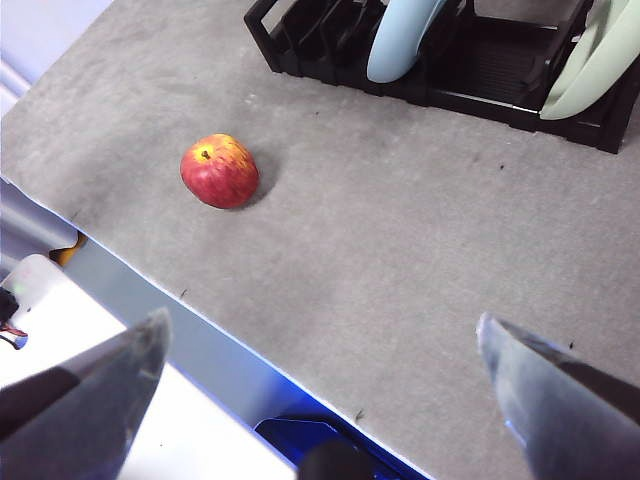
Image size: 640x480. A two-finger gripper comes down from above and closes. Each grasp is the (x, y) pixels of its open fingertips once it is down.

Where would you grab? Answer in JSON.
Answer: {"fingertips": [[187, 201], [254, 145]]}

